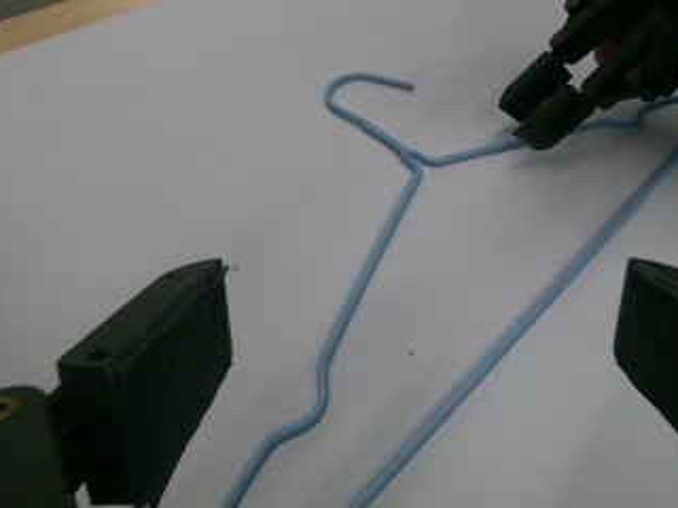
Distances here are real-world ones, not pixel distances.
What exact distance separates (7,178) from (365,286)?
20.6 cm

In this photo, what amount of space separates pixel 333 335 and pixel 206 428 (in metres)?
0.062

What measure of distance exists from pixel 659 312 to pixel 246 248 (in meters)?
0.186

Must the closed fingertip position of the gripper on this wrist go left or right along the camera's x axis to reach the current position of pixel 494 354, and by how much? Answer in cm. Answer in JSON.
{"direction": "right", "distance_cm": 4.9}

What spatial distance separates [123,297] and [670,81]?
0.900 ft

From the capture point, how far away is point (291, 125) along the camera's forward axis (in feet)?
0.944

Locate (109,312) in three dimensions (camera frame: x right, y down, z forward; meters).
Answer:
(-0.102, 0.026, 0.212)

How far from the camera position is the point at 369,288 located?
0.712 ft

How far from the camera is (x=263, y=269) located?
0.737 feet

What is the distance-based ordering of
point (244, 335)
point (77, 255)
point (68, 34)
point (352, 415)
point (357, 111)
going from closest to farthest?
1. point (352, 415)
2. point (244, 335)
3. point (77, 255)
4. point (357, 111)
5. point (68, 34)

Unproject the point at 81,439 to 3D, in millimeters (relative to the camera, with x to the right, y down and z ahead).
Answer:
(-35, 25, 65)

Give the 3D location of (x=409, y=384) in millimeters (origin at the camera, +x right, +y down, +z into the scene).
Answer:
(30, 54, 189)

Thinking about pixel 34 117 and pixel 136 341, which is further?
pixel 34 117

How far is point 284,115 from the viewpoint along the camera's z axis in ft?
0.966

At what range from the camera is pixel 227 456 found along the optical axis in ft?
0.573

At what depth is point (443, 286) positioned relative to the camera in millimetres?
217

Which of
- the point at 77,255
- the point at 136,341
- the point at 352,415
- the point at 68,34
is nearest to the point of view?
the point at 136,341

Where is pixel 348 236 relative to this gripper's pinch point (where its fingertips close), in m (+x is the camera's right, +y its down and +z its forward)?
(-0.013, -0.017, 0.124)

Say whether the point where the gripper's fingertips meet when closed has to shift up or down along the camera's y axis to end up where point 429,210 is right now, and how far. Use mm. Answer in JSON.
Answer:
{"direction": "up", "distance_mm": 31}

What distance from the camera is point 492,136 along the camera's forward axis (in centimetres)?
28.1

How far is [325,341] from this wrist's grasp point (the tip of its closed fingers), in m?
0.097

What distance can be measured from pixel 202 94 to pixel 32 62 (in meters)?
0.125

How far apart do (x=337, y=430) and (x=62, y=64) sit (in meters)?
0.312

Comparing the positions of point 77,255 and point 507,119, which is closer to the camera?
point 77,255

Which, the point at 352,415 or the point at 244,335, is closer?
the point at 352,415

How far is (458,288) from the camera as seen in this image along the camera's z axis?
0.216 m

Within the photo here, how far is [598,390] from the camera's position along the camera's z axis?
18.4 centimetres
